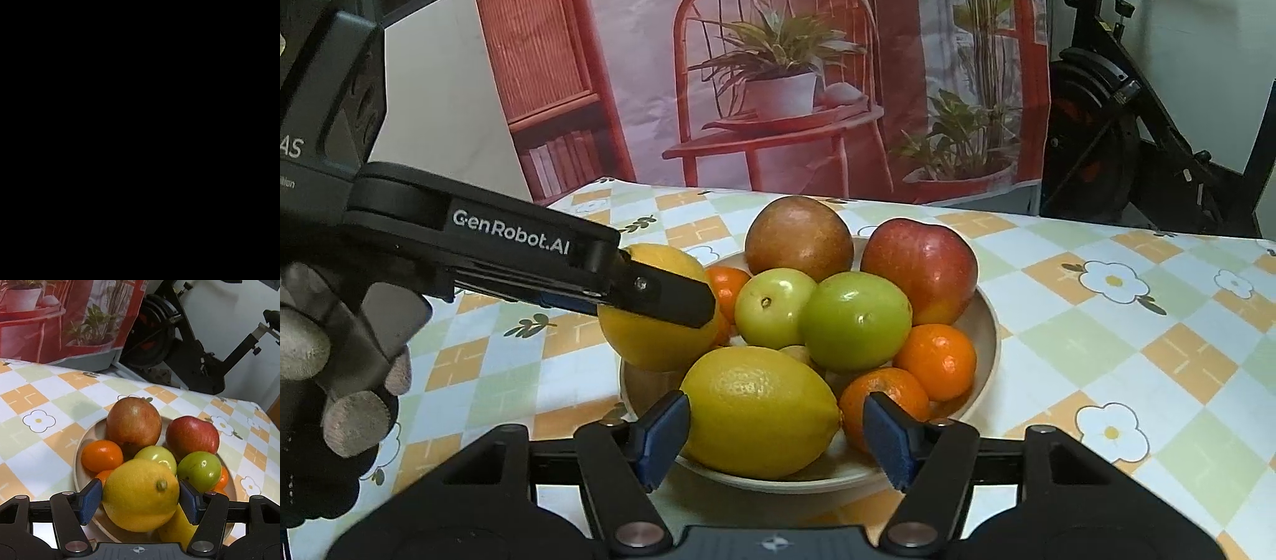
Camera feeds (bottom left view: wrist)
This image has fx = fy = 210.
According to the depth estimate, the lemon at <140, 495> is 12.3 cm from the camera.
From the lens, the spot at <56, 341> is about 83.0 cm away.
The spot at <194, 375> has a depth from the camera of 120.6 cm.
